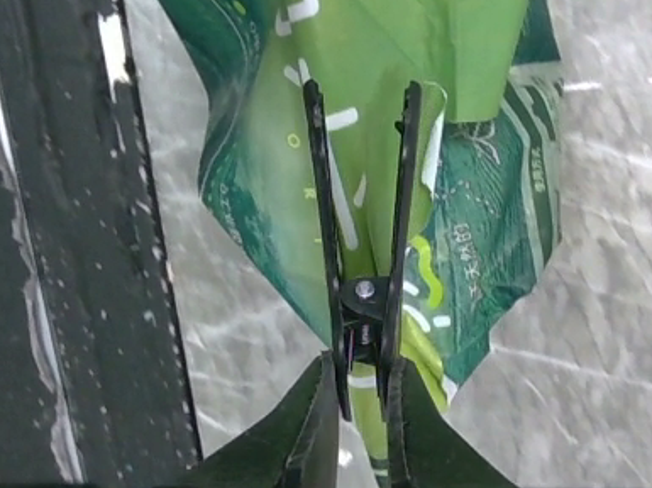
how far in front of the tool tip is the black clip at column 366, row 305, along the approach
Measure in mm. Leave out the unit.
10

